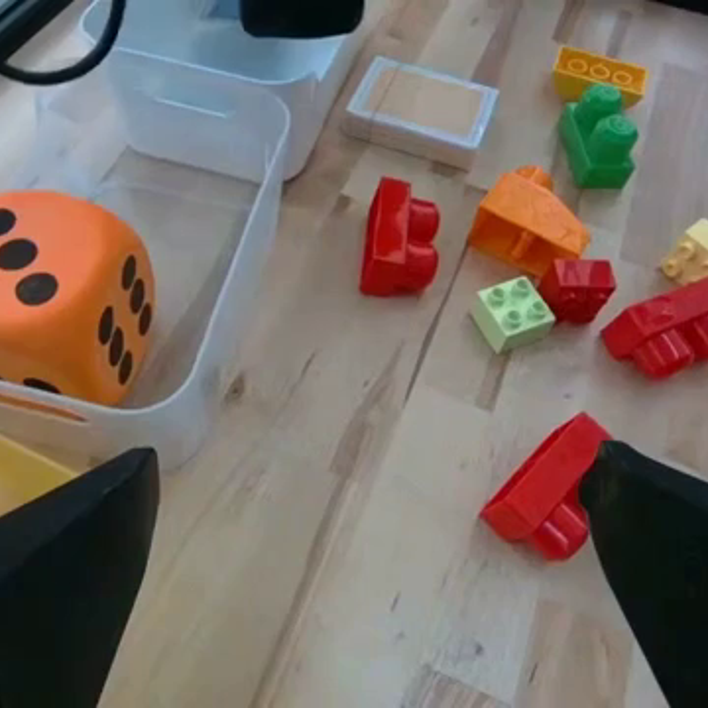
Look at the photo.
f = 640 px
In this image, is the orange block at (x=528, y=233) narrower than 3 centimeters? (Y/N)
N

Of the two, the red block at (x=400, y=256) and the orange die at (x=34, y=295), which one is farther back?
red block

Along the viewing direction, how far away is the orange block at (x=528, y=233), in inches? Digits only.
14.2

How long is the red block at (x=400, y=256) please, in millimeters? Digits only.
66

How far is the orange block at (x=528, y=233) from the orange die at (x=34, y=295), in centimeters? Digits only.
26.1

